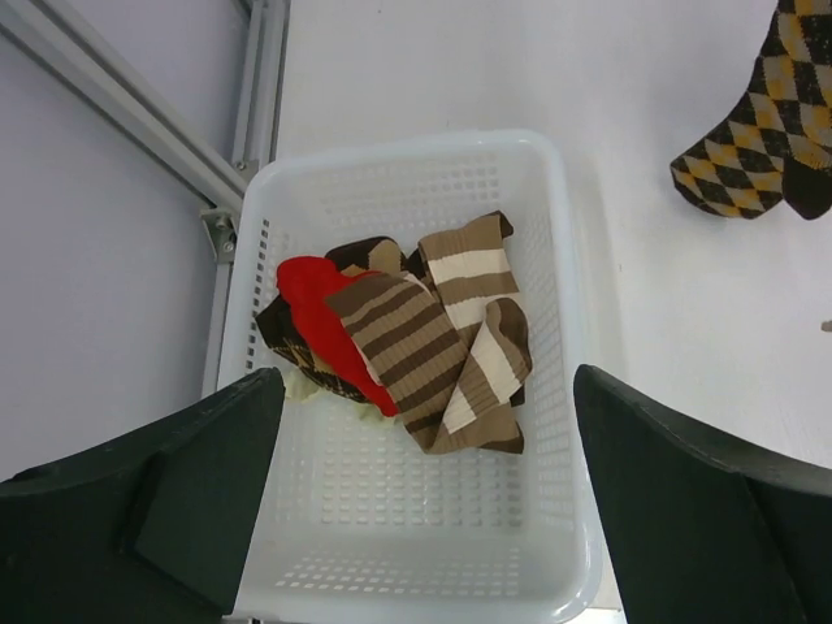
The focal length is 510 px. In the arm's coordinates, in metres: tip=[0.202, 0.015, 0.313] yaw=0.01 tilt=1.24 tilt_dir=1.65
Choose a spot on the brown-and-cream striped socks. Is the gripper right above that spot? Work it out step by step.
Brown-and-cream striped socks: at (442, 338)
Spot straight below the gripper: (497, 461)
Gap right in the picture ≈ -0.035 m
Gap up in the picture ≈ 0.088 m
Picture right, in the arm's axes = (cos(yaw), sin(yaw)) = (cos(0.01), sin(0.01)) = (1.000, 0.010)
Picture up, in the arm's axes = (-sin(yaw), cos(yaw)) = (-0.010, 1.000)
Move = gap right × picture right + gap up × picture up = -0.035 × (1.000, 0.010) + 0.088 × (-0.010, 1.000) = (-0.036, 0.088) m
New position = tip + move = (0.202, 0.015) + (-0.036, 0.088) = (0.166, 0.103) m
Distance to move = √((-0.036)² + 0.088²) = 0.095 m
Lined up (within 0.02 m)? 0.095 ≥ 0.02, so no
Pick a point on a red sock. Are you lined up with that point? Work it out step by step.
Red sock: at (313, 293)
Spot straight below the gripper: (497, 461)
Gap right in the picture ≈ -0.152 m
Gap up in the picture ≈ 0.140 m
Picture right, in the arm's axes = (cos(yaw), sin(yaw)) = (cos(0.01), sin(0.01)) = (1.000, 0.010)
Picture up, in the arm's axes = (-sin(yaw), cos(yaw)) = (-0.010, 1.000)
Move = gap right × picture right + gap up × picture up = -0.152 × (1.000, 0.010) + 0.140 × (-0.010, 1.000) = (-0.153, 0.138) m
New position = tip + move = (0.202, 0.015) + (-0.153, 0.138) = (0.049, 0.153) m
Distance to move = √((-0.153)² + 0.138²) = 0.206 m
Lined up (within 0.02 m)? 0.206 ≥ 0.02, so no
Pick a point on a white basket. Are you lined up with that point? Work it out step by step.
White basket: at (416, 164)
Spot straight below the gripper: (497, 461)
Gap right in the picture ≈ -0.049 m
Gap up in the picture ≈ 0.228 m
Picture right, in the arm's axes = (cos(yaw), sin(yaw)) = (cos(0.01), sin(0.01)) = (1.000, 0.010)
Picture up, in the arm's axes = (-sin(yaw), cos(yaw)) = (-0.010, 1.000)
Move = gap right × picture right + gap up × picture up = -0.049 × (1.000, 0.010) + 0.228 × (-0.010, 1.000) = (-0.051, 0.228) m
New position = tip + move = (0.202, 0.015) + (-0.051, 0.228) = (0.151, 0.243) m
Distance to move = √((-0.051)² + 0.228²) = 0.234 m
Lined up (within 0.02 m)? 0.234 ≥ 0.02, so no
